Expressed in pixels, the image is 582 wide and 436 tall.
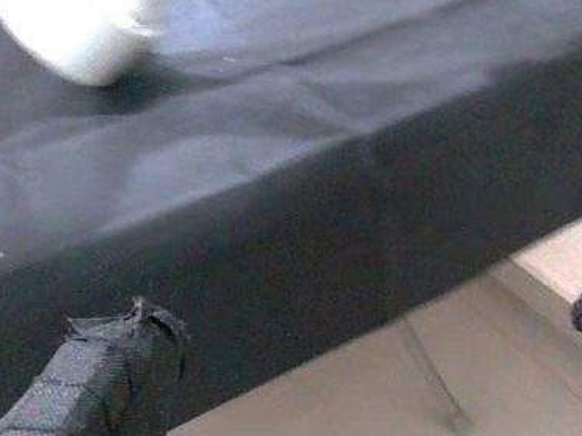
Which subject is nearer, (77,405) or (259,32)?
(77,405)

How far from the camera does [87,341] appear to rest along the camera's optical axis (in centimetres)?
8.4

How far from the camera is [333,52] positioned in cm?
27.6

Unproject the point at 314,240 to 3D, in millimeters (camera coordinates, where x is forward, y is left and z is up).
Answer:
(232, -9, -9)

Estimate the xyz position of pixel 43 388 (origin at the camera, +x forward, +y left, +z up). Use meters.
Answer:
(0.074, 0.028, -0.020)

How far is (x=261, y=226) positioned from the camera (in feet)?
0.729

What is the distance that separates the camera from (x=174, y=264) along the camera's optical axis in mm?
213

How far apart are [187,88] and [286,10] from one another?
0.069 meters

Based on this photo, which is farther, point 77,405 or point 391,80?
point 391,80

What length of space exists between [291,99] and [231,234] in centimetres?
6.8

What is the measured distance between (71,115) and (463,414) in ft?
2.747

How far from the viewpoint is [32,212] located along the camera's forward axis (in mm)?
226

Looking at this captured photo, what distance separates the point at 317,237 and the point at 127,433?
15.7 centimetres

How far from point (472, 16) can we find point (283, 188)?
0.431ft

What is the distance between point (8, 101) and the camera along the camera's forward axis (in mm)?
278

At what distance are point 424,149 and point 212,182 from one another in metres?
0.080

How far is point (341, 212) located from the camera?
0.233 meters

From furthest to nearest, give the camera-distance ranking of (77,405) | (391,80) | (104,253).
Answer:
(391,80) → (104,253) → (77,405)

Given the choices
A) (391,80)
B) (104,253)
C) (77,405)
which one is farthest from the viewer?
(391,80)

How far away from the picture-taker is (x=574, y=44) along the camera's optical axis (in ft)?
0.882

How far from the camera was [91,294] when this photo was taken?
20.6 cm

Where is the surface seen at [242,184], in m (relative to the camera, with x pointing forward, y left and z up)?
(0.227, 0.017, 0.011)

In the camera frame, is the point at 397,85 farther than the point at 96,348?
Yes
